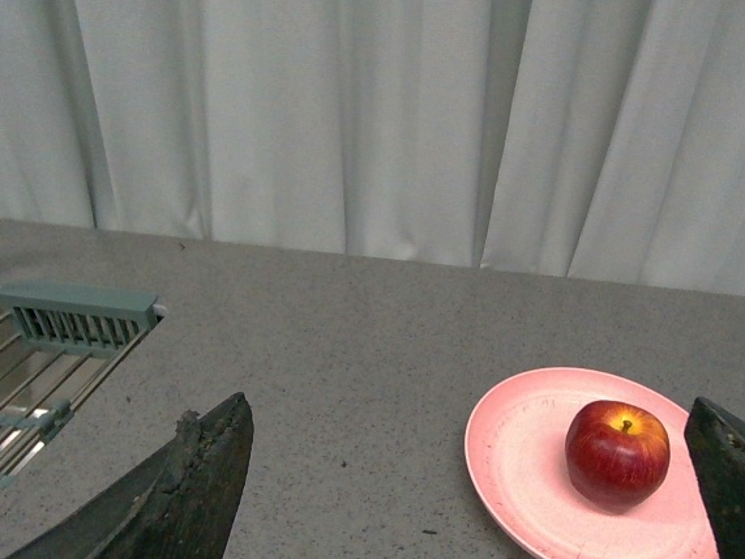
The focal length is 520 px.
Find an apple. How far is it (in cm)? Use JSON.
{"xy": [616, 440], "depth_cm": 38.6}
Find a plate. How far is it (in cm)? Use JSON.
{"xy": [654, 547], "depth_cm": 39.0}
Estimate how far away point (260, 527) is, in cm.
38.8
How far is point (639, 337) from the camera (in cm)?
63.6
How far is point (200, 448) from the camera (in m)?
0.08
